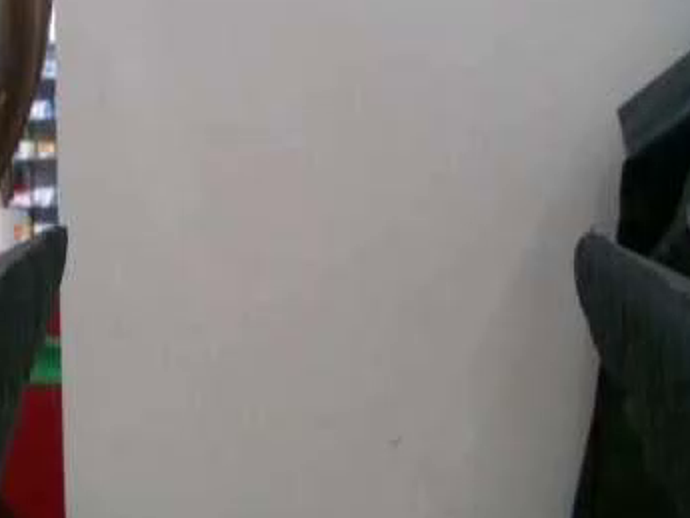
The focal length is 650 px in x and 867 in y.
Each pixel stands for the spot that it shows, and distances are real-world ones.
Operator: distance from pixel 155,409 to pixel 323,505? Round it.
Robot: The distance of pixel 155,409 from pixel 323,505 is about 0.15 m.
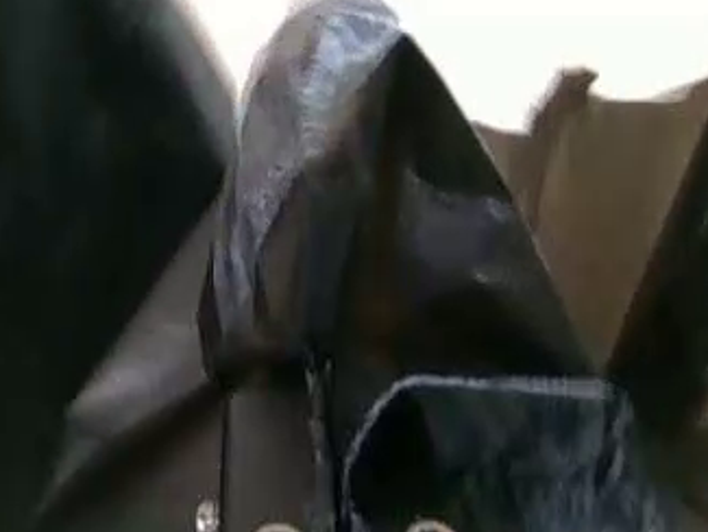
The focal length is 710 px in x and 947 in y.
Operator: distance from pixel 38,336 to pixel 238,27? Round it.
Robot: The distance of pixel 38,336 from pixel 238,27 is about 0.20 m.
